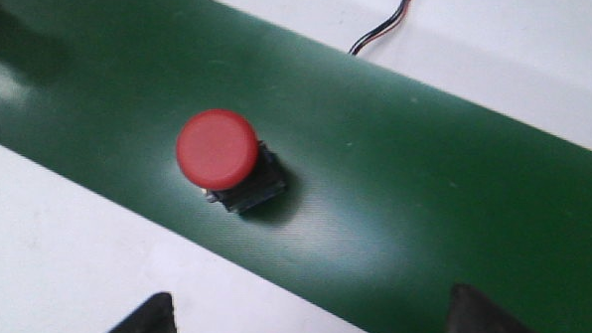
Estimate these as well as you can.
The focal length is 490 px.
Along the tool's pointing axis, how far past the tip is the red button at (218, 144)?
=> about 0.108 meters
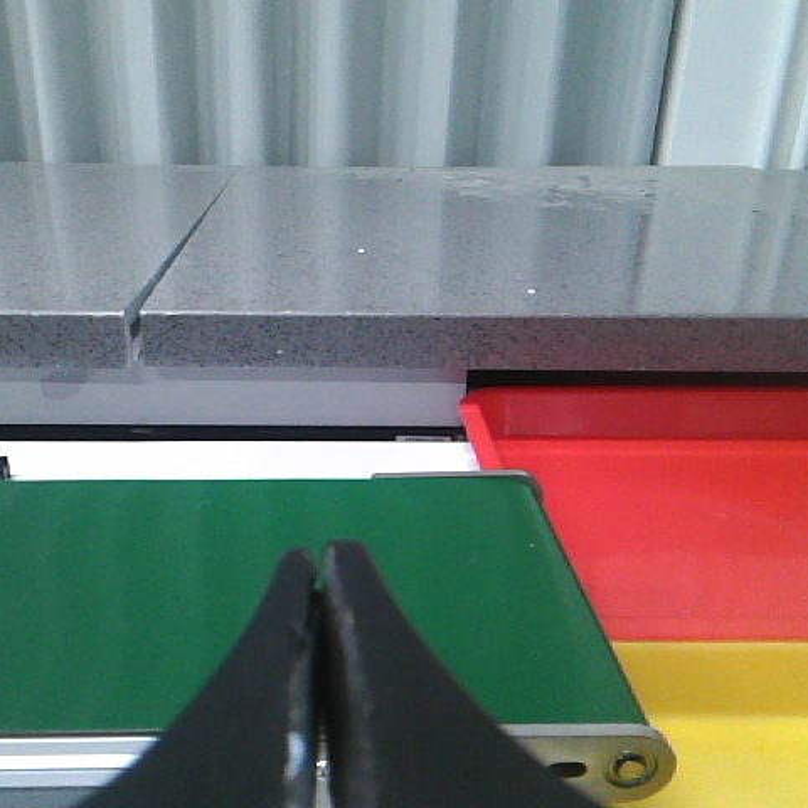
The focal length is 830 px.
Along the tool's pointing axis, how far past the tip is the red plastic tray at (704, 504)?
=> about 0.340 meters
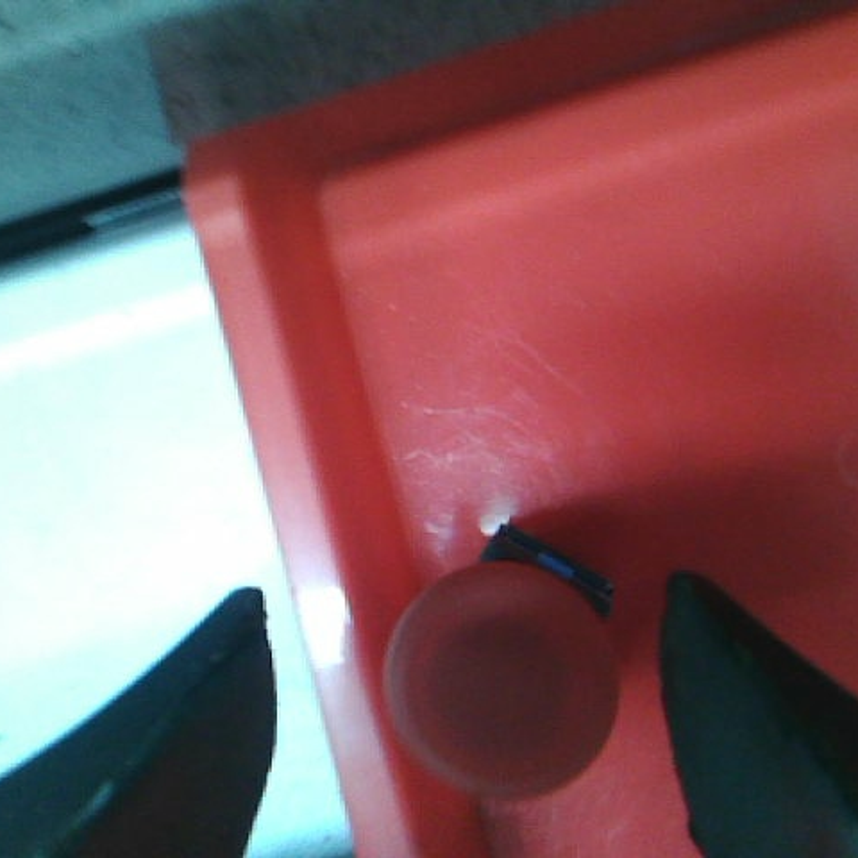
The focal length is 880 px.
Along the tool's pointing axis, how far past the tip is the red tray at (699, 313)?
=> about 0.111 meters
